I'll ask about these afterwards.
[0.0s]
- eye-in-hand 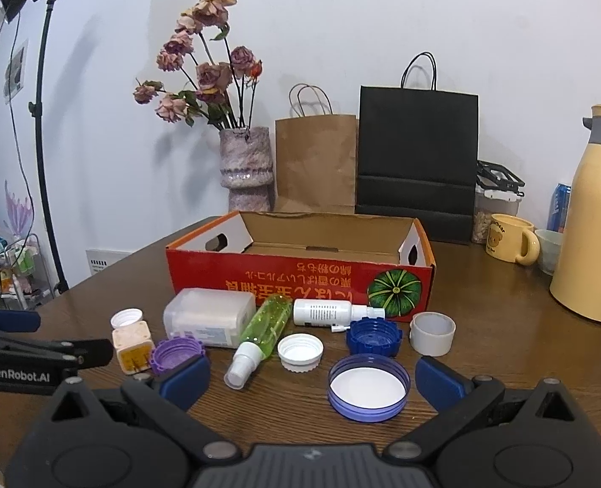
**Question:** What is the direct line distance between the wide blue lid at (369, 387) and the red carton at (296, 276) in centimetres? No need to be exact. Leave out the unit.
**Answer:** 15

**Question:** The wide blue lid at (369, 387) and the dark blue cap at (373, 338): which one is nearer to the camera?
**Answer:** wide blue lid

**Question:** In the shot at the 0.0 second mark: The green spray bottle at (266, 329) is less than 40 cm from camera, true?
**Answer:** yes

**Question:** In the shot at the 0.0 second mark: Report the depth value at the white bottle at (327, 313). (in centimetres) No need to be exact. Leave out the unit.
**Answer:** 32

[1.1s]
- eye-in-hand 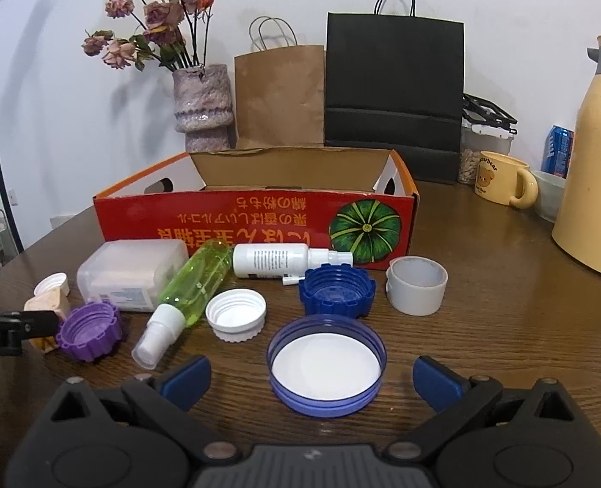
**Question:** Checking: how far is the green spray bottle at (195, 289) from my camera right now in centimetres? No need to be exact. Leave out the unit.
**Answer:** 21

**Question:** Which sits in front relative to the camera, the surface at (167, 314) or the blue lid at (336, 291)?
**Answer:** surface at (167, 314)

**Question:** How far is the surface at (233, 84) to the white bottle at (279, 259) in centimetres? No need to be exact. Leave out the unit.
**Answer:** 61

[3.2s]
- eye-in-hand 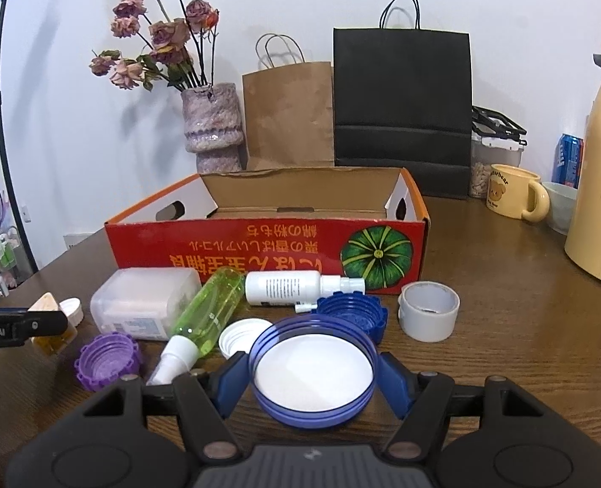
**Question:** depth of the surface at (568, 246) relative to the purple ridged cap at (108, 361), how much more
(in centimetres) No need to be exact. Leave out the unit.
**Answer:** 12

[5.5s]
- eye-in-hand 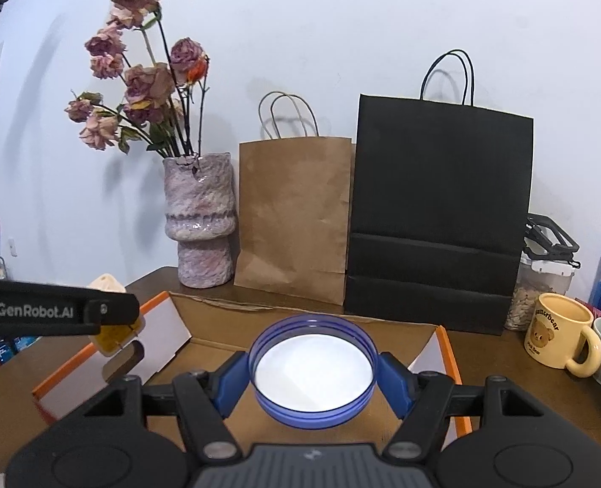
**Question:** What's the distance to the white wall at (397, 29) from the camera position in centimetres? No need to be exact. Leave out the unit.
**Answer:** 44

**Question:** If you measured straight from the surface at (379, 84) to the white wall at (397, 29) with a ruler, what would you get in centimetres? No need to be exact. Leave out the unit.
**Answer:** 12

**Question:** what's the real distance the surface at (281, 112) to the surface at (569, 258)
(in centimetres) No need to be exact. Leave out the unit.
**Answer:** 55

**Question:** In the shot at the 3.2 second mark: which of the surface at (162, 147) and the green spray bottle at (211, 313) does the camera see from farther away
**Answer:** surface at (162, 147)

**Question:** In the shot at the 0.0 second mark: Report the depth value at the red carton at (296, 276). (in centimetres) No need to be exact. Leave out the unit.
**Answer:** 35

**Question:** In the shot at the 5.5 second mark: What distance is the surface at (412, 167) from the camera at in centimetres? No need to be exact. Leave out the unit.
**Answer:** 40

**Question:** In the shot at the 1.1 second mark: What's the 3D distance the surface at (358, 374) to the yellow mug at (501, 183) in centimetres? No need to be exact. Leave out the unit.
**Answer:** 45

